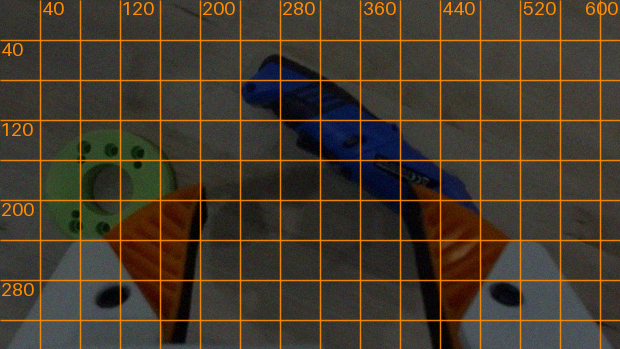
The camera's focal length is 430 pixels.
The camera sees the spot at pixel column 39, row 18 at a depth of 32.5 centimetres.
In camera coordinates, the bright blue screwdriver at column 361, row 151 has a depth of 30.7 centimetres.
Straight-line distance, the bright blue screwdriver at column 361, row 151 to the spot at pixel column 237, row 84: 11.2 centimetres.
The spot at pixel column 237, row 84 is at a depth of 33.8 centimetres.
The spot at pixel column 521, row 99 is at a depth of 36.1 centimetres.
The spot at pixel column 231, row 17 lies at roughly 33.9 centimetres from the camera.
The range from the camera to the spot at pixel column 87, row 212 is 30.6 centimetres.
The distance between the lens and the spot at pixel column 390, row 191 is 31.1 centimetres.
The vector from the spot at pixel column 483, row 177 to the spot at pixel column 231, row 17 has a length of 24.0 centimetres.
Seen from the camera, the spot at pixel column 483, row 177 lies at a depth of 35.6 centimetres.
